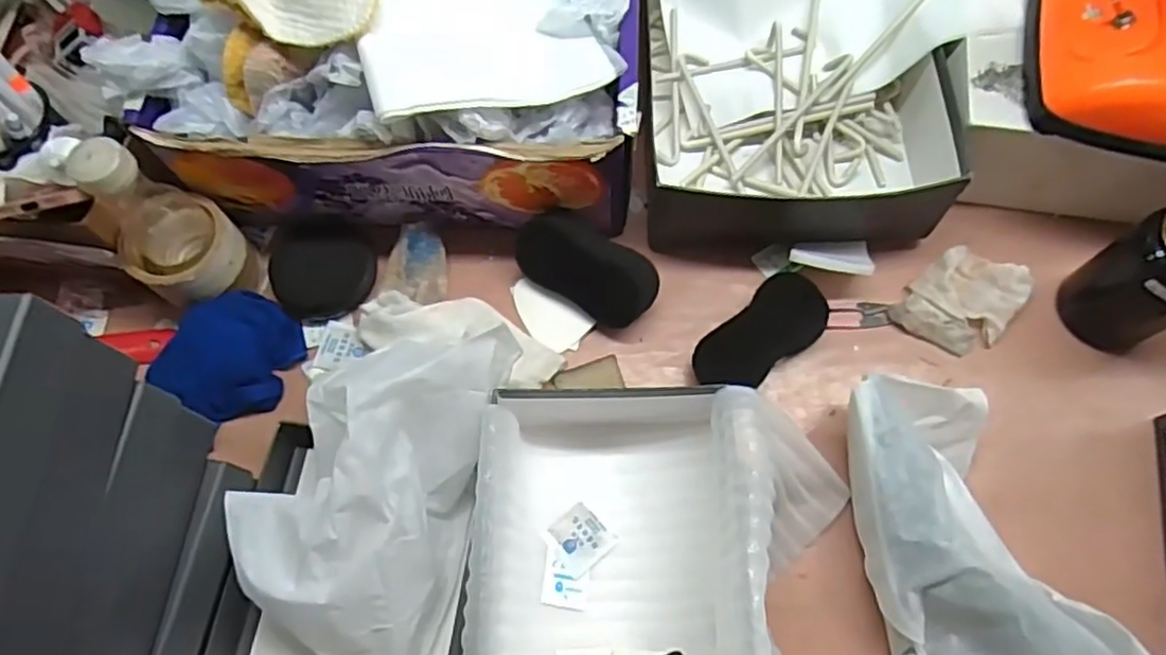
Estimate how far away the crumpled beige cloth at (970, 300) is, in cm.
62.4
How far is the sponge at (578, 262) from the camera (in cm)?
62.9
